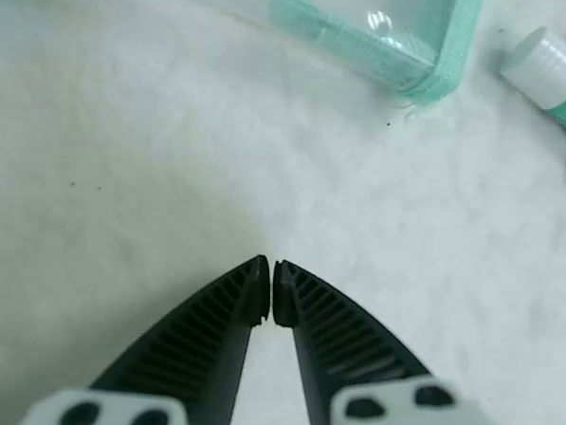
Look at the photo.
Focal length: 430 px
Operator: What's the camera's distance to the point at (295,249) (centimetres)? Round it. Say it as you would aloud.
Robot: Sixteen centimetres.
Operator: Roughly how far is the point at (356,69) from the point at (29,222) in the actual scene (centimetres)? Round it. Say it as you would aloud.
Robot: Thirteen centimetres.
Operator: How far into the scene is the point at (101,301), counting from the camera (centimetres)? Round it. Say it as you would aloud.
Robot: Fifteen centimetres.
